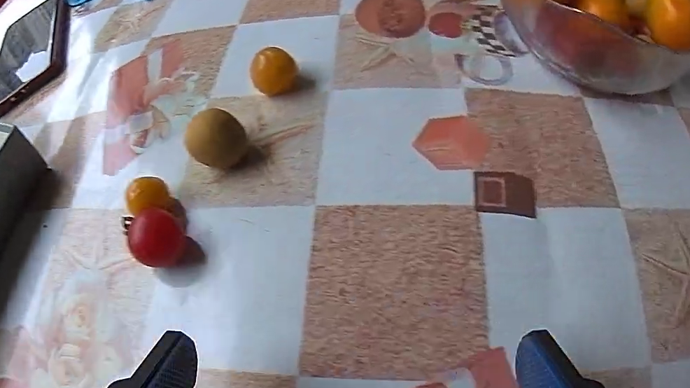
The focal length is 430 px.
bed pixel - no bed in this image
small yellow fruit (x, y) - (147, 195)
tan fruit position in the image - (217, 139)
